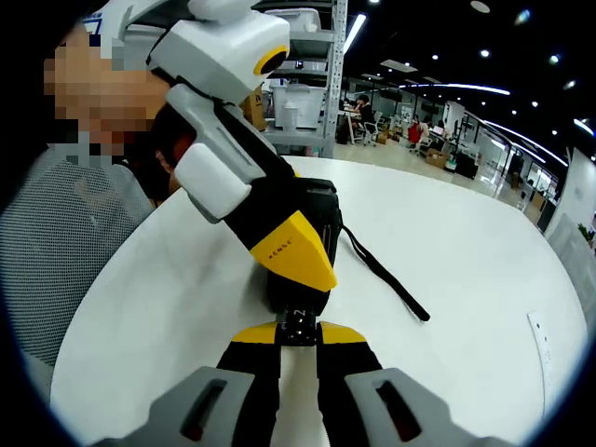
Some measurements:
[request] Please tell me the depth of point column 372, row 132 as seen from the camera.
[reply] 403.7 centimeters from the camera.
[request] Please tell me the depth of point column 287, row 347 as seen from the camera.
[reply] 12.6 centimeters from the camera.
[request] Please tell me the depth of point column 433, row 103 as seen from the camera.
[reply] 416.6 centimeters from the camera.
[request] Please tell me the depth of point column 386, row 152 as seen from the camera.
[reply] 387.4 centimeters from the camera.
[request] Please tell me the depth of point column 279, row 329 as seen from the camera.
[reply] 9.7 centimeters from the camera.
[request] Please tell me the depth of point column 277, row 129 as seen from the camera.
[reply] 99.0 centimeters from the camera.
